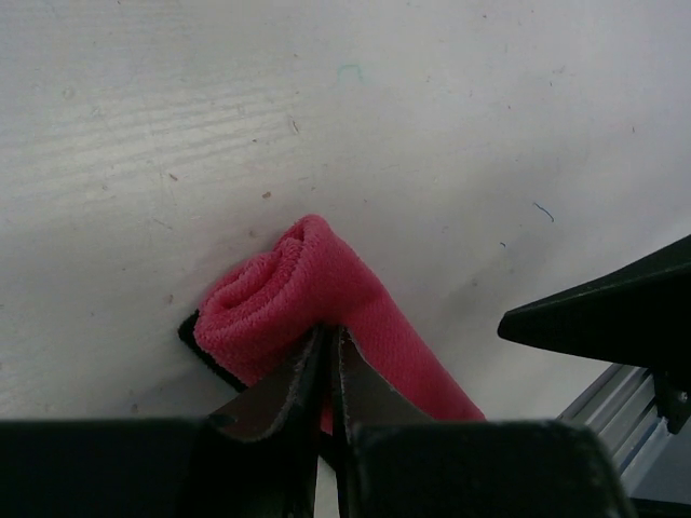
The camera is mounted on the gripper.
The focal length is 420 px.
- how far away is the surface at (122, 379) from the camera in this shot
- 0.132 metres
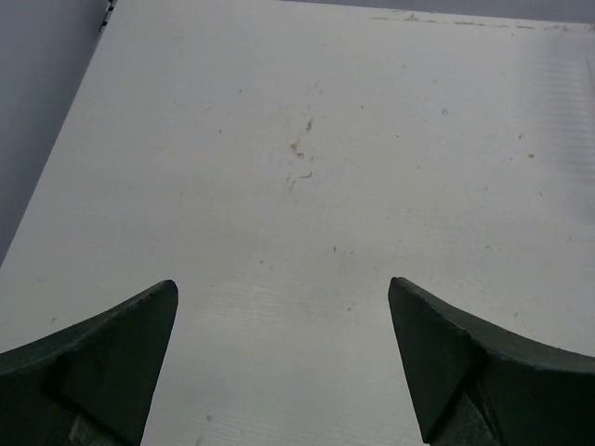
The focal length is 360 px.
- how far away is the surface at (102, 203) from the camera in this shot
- 0.413 metres
